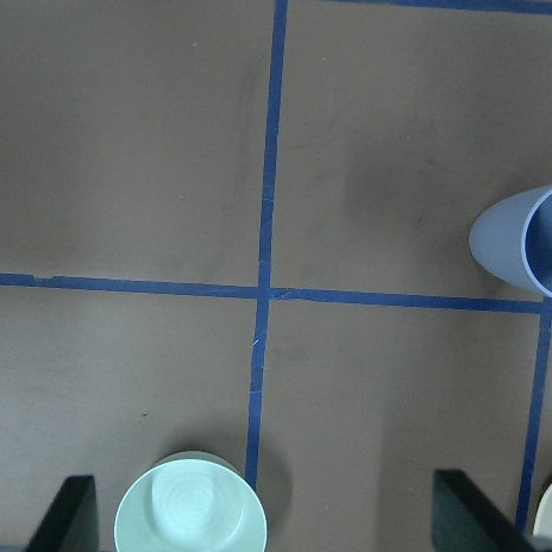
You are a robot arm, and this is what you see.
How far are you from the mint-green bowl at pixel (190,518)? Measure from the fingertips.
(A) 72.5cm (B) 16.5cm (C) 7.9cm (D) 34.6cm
D
